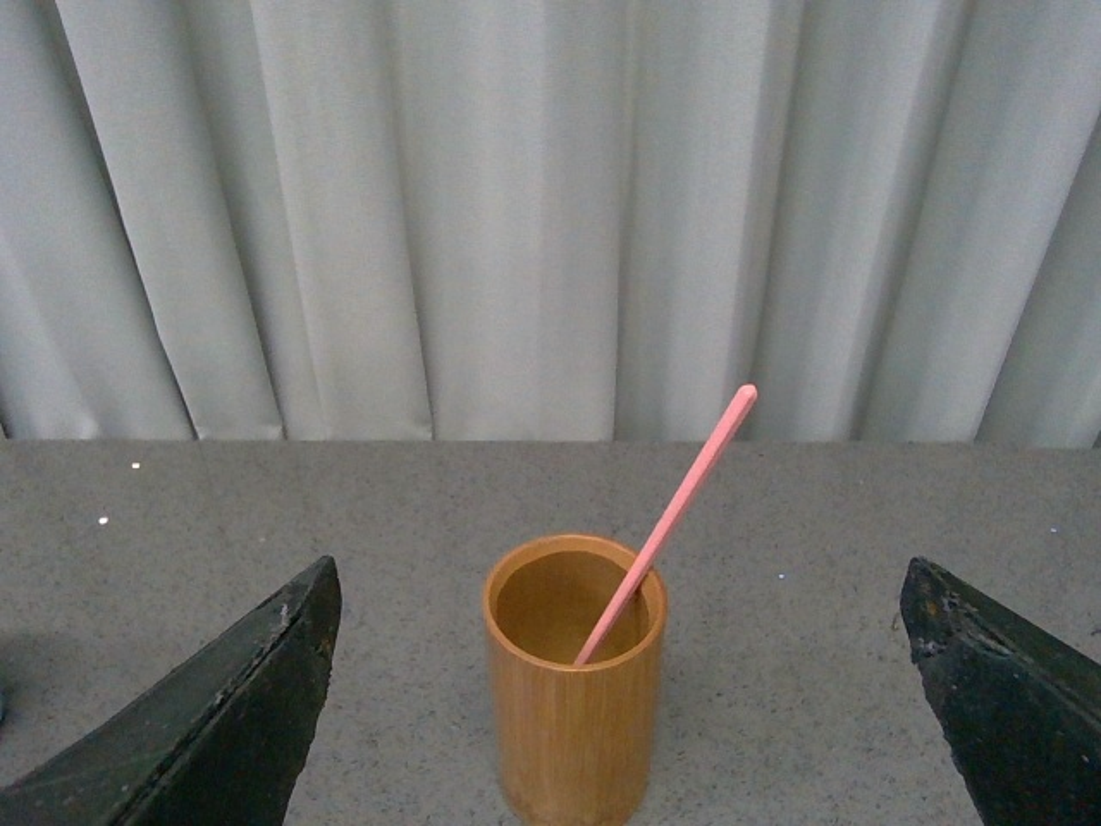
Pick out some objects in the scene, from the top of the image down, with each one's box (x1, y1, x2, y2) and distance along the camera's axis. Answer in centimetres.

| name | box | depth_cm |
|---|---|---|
| white curtain | [0, 0, 1101, 446] | 55.3 |
| brown cup | [483, 535, 667, 826] | 28.9 |

